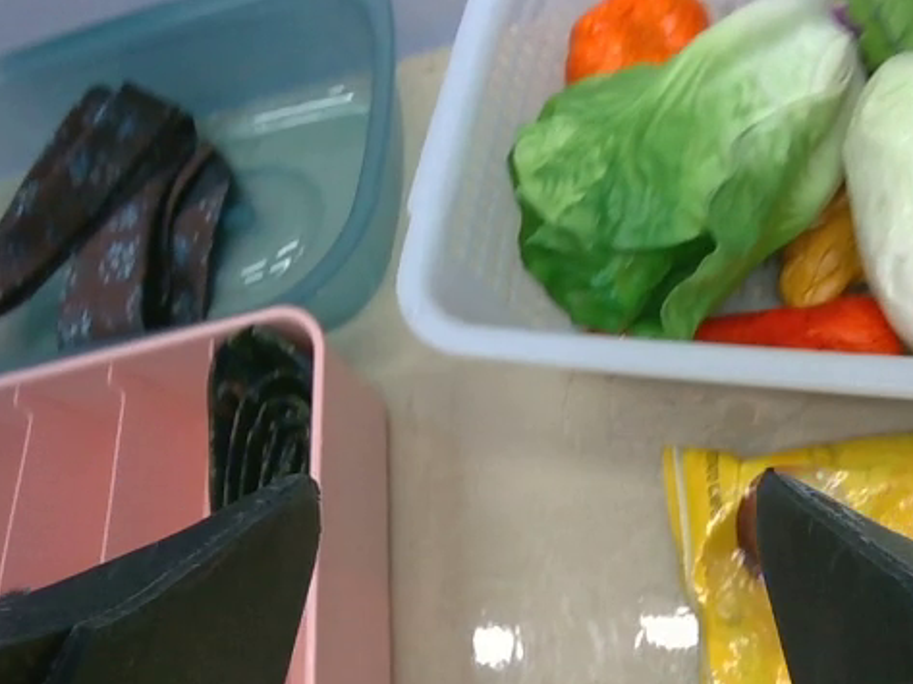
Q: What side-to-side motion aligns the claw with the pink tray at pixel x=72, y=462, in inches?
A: About 9.8 inches left, I think.
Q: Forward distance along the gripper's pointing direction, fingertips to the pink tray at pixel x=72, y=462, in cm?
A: I'd say 14.8 centimeters.
